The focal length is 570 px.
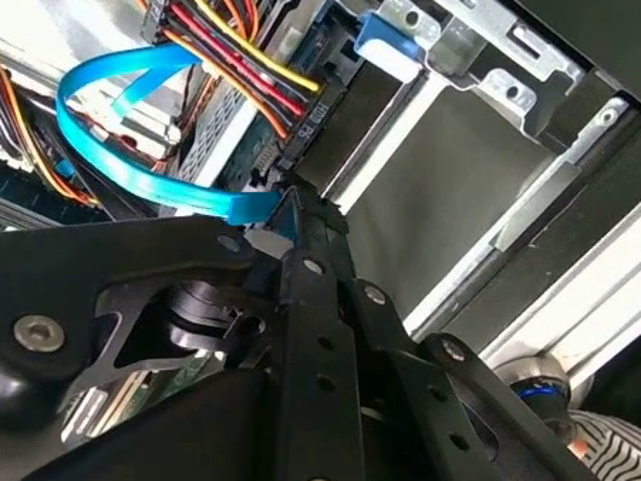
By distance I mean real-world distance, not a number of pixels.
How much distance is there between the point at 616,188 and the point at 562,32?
1.96 inches

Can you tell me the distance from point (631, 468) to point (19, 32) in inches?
31.89

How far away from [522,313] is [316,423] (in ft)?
0.41

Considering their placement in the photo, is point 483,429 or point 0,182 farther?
point 0,182

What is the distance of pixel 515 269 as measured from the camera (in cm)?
17.3

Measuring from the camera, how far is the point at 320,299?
0.356 feet

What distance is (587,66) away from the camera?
0.479ft

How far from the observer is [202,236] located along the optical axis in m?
0.11

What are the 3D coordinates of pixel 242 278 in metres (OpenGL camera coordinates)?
(-0.015, -0.007, -0.109)

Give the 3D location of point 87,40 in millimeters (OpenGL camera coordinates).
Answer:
(-119, 102, -280)

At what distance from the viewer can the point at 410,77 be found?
14.8 cm

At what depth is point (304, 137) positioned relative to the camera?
157mm

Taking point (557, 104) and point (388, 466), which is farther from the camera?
point (557, 104)

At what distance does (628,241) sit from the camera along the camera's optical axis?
0.41m

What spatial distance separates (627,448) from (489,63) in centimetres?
75.0

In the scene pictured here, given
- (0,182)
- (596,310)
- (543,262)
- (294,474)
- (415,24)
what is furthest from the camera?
(596,310)

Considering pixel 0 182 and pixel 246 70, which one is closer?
pixel 246 70

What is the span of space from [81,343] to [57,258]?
0.02m

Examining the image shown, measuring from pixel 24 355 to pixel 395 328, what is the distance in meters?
0.07

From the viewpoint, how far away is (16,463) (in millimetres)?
62

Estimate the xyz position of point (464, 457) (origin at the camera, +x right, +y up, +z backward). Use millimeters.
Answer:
(20, -31, -82)

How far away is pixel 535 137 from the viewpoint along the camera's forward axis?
15.9 cm

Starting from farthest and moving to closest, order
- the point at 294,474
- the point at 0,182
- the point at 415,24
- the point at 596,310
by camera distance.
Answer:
the point at 596,310, the point at 0,182, the point at 415,24, the point at 294,474
